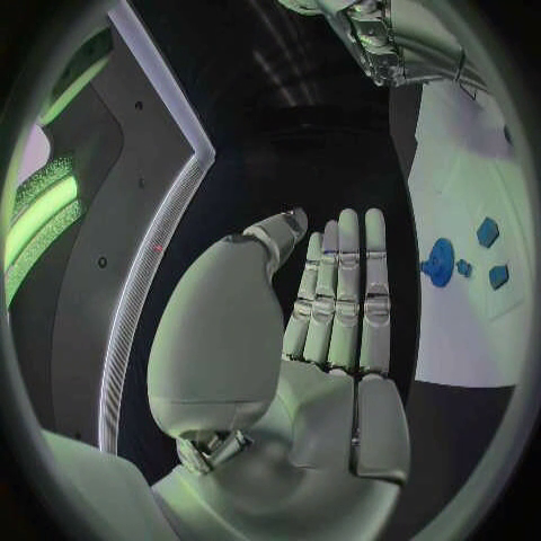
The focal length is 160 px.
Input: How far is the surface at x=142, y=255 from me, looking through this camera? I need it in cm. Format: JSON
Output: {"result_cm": 102.8}
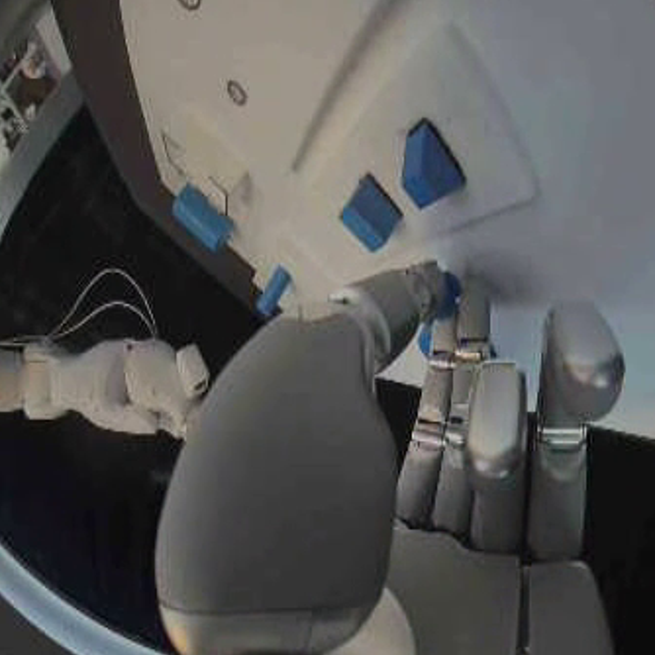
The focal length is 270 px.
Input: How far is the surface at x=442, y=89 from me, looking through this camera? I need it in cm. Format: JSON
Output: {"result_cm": 6.4}
